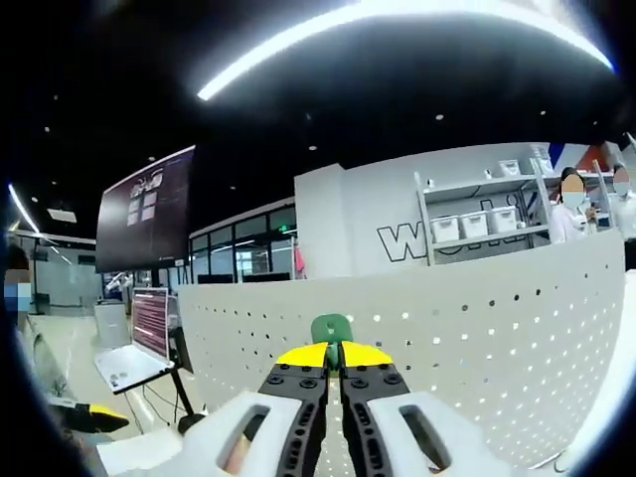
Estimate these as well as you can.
Out of the spot at 301,187 and the green hook @ 330,329, the one further from the camera is the spot at 301,187.
The distance from the camera to the spot at 369,276 is 179 millimetres.
In the real scene, the spot at 212,294 and the green hook @ 330,329 are separated by 228 millimetres, point to point.
distance from the spot at 364,162 to the spot at 301,187 is roughly 996 millimetres
From the spot at 299,108 to the spot at 425,368 it is 2304 millimetres.
From the camera's viewpoint, the farther of the spot at 364,162 and the spot at 299,108 is the spot at 364,162.
Of the spot at 212,294 and the spot at 425,368, the more distant from the viewpoint is the spot at 212,294.
Measured in 3D, the distance from the spot at 369,276 to the spot at 199,249 is 5882 millimetres.
